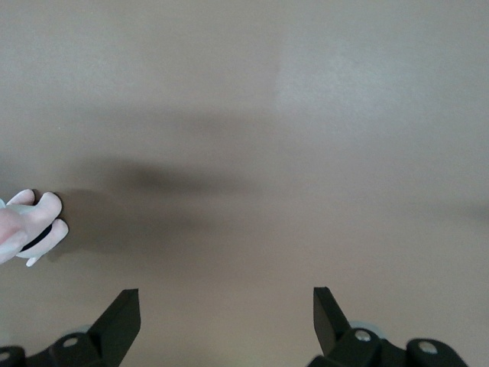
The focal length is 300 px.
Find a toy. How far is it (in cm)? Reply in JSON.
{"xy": [40, 233], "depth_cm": 50.6}
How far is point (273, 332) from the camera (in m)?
0.574
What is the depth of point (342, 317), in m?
0.119
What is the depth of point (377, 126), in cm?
45.3
